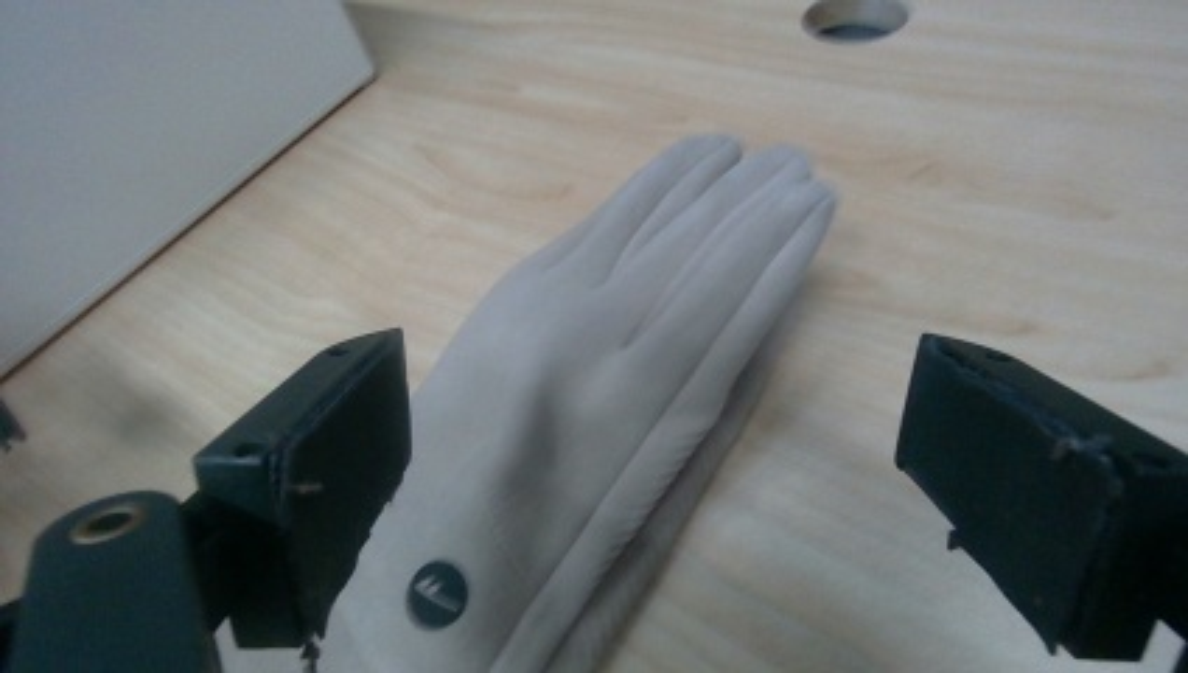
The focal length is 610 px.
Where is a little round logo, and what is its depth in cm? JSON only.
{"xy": [435, 595], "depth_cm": 15.0}
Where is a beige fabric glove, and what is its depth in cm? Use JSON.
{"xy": [575, 399], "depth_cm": 17.2}
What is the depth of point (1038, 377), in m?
0.079
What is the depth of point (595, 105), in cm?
30.2
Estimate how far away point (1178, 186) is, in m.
0.208
